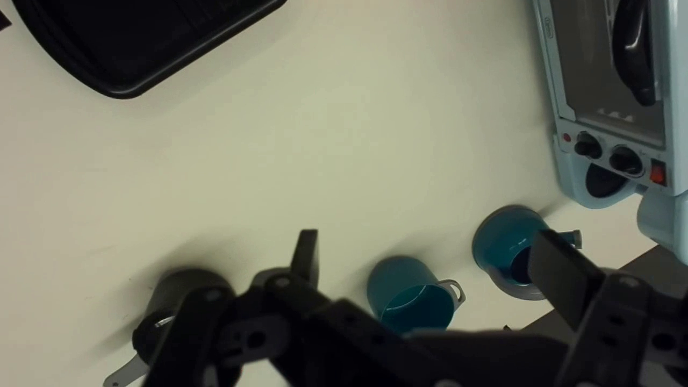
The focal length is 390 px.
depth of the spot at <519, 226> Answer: 23 in from the camera.
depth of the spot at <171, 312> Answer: 18 in from the camera.
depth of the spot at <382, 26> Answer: 18 in from the camera.
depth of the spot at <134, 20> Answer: 16 in from the camera.
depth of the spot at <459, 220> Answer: 24 in from the camera.
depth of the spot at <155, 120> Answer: 18 in from the camera.
